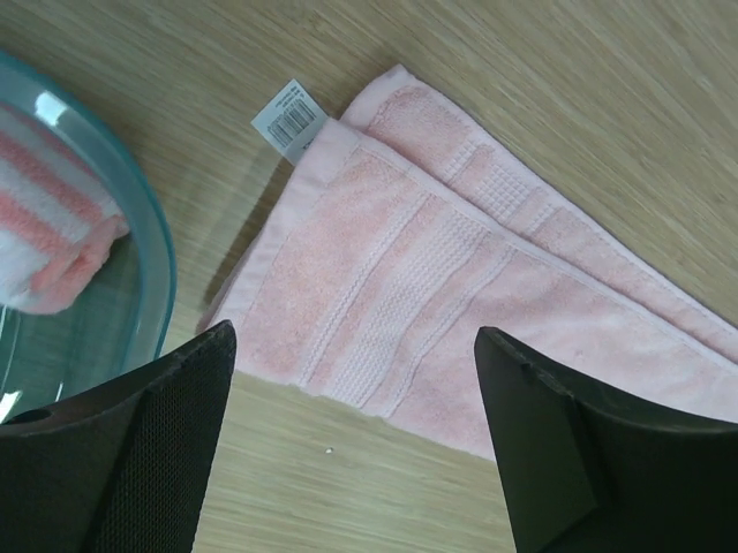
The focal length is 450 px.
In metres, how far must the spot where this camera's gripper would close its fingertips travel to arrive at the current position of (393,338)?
0.147

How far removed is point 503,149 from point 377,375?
0.532 feet

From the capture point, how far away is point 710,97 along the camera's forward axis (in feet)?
0.782

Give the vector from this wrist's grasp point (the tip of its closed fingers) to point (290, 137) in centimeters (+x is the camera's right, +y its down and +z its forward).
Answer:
(-3.6, -8.7, 7.1)

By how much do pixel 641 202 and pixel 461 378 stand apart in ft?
0.526

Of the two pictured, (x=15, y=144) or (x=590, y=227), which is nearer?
(x=15, y=144)

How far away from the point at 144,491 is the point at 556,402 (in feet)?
0.270

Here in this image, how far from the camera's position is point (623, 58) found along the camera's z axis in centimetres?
22.2

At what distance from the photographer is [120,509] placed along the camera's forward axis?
77mm

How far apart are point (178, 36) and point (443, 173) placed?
0.458 ft

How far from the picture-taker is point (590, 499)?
7.7cm

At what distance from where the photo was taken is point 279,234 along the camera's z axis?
0.227 meters

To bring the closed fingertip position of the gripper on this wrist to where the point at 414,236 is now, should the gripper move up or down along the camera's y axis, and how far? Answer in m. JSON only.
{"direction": "up", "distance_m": 0.042}

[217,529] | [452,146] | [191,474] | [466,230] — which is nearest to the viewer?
[191,474]

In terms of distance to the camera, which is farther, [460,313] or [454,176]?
[460,313]

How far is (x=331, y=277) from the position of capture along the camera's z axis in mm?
260

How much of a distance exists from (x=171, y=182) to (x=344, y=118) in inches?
3.61

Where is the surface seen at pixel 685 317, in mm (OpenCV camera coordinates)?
(226, 27, 320)

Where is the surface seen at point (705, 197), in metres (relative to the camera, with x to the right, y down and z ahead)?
(0.203, -0.049, 0.271)

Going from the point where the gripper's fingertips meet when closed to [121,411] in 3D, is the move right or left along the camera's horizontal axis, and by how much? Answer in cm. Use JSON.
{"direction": "left", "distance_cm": 4.0}

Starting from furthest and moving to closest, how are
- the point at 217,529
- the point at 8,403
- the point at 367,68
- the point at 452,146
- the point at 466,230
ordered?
the point at 217,529
the point at 8,403
the point at 466,230
the point at 452,146
the point at 367,68

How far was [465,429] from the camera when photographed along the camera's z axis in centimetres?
34.6

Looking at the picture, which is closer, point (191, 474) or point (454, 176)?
point (191, 474)

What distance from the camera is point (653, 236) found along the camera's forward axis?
0.919 feet

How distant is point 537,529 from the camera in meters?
0.100

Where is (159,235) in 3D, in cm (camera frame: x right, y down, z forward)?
(-7.4, -1.5, 15.8)

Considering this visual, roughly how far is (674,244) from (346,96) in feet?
0.744
